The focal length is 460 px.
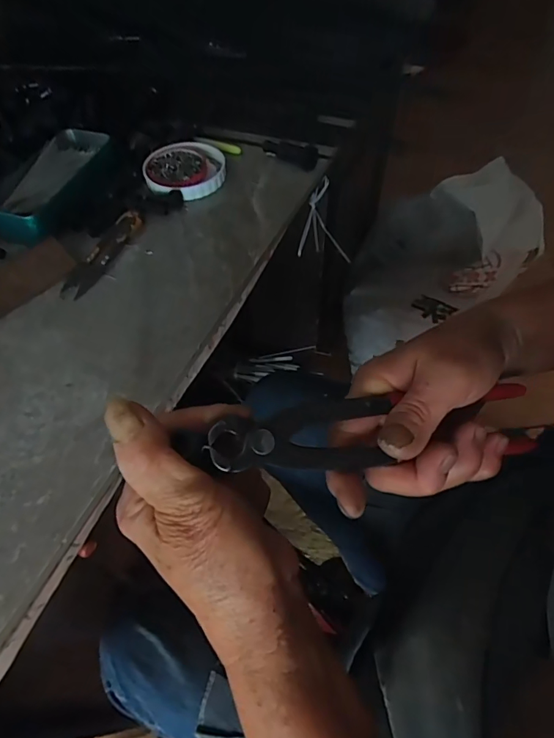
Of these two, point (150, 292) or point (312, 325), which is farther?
point (312, 325)

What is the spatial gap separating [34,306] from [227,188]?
0.24 metres

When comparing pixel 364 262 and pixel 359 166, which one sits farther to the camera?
pixel 364 262

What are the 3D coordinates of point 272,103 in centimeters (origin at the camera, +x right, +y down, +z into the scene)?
(-0.7, -39.4, 68.8)

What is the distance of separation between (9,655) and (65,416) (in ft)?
0.50

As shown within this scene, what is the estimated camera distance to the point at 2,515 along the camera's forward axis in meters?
0.31

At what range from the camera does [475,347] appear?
25.6 centimetres

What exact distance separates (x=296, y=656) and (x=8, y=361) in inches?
12.62

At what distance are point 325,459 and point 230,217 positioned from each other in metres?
0.33

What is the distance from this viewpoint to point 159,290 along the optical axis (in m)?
0.42

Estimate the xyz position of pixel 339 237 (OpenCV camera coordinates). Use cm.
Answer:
(15.1, -32.1, 113.1)

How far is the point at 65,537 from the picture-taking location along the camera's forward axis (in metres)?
0.30

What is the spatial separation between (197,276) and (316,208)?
0.48 m

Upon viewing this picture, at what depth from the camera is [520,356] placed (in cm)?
29.6

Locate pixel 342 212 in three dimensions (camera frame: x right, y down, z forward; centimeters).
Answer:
(15.0, -35.6, 105.8)

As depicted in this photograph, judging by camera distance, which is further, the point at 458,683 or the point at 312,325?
the point at 312,325

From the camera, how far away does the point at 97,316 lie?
407mm

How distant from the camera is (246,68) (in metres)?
0.66

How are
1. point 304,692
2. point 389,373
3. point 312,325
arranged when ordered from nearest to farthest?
point 304,692, point 389,373, point 312,325

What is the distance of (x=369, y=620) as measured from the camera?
0.43 m

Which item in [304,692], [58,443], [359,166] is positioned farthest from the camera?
[359,166]

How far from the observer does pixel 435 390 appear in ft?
0.79
